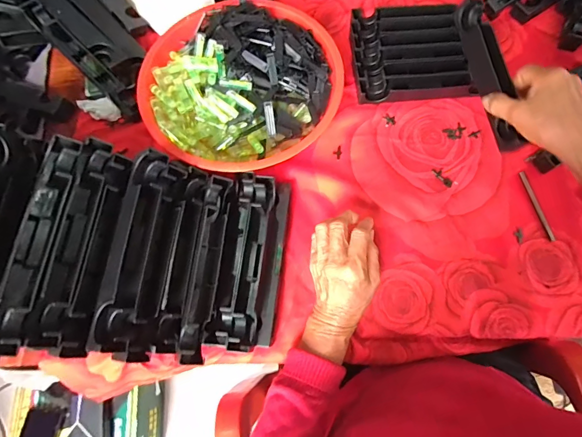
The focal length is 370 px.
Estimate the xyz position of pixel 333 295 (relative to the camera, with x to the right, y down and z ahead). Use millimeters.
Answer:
(47, 82, 392)

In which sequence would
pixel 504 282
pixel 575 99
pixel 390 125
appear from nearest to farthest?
1. pixel 575 99
2. pixel 504 282
3. pixel 390 125

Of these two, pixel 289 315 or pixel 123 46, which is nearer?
pixel 289 315

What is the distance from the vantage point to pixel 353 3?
55.9 cm

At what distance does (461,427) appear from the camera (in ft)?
0.915

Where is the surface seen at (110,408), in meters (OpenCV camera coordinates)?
(-0.390, 0.417, 0.870)

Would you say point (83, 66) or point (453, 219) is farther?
point (83, 66)

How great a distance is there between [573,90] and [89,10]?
62.0 cm

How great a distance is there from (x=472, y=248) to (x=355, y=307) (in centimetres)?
18.3

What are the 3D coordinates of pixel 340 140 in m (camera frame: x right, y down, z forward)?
(0.071, -0.108, 0.500)

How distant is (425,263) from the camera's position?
450 millimetres

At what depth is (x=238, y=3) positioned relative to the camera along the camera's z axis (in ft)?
1.608

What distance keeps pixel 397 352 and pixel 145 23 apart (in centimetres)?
59.0

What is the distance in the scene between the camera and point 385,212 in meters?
0.461

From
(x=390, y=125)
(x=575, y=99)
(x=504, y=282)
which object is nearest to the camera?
(x=575, y=99)

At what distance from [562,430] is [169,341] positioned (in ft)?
1.123

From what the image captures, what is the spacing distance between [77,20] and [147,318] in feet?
1.407

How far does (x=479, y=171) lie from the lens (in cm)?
47.6

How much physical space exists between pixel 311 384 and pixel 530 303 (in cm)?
27.8

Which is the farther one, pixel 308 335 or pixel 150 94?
pixel 150 94

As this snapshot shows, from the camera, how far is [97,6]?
0.538 meters

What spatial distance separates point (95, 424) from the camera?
84.7 cm

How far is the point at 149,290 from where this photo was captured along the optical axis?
1.321 ft
